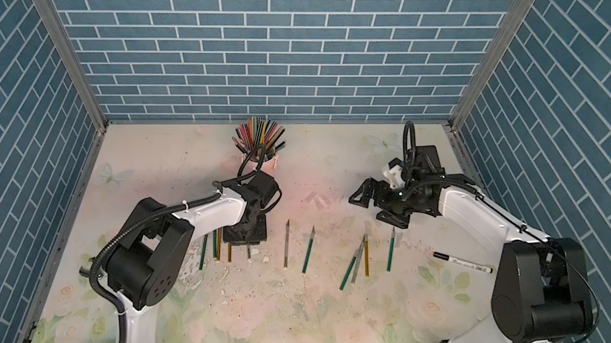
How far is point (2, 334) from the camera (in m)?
0.81
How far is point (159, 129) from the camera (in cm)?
123.2
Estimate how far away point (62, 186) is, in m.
1.06
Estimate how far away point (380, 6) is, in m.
0.96
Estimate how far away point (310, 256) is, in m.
0.94
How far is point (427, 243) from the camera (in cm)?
95.6
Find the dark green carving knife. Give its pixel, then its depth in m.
(349, 269), 0.915 m
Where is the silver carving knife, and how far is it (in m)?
(355, 269), 0.916 m
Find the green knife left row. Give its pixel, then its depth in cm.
(313, 231), 98.3 cm
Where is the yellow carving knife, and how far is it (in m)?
(368, 244), 0.957 m
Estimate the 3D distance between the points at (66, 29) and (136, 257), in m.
0.77
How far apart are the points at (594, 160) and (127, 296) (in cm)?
91.0
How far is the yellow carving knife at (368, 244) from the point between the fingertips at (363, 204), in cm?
11.5
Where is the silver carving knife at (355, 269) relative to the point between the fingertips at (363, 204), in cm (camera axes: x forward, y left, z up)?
-0.5, 1.9, -15.9
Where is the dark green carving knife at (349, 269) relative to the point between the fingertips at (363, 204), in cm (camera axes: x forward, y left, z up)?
-0.6, 3.5, -15.8
